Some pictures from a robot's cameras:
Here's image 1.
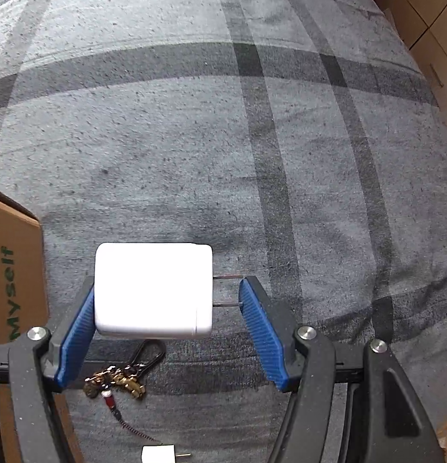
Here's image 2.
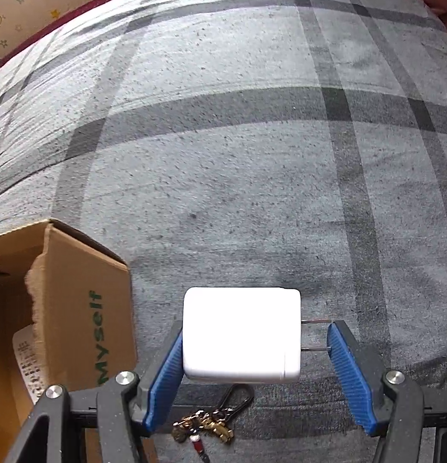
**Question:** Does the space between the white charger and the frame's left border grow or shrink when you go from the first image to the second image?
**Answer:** Grow

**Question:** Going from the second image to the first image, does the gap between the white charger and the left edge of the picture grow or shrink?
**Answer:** Shrink

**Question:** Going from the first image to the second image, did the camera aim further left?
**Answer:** Yes

